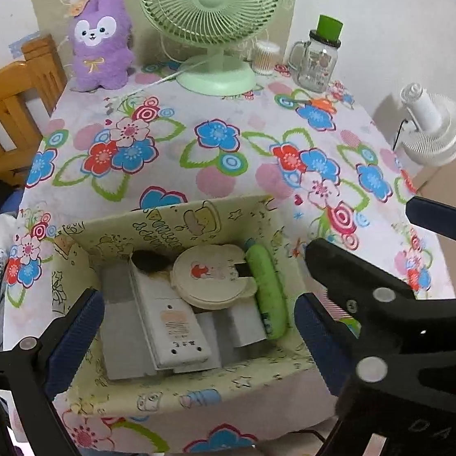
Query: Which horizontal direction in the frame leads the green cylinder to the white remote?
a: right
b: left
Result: b: left
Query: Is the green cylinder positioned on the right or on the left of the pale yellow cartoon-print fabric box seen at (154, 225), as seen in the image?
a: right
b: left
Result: a: right
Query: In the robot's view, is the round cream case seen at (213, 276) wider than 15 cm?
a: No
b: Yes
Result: a: No
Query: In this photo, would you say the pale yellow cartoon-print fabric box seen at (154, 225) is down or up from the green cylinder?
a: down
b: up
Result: b: up
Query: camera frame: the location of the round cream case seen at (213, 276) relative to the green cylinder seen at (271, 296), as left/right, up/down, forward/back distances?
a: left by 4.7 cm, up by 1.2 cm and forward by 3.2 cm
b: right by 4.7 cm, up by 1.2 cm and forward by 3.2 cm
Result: a: left by 4.7 cm, up by 1.2 cm and forward by 3.2 cm
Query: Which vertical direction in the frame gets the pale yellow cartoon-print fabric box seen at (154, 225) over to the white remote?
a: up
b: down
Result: b: down
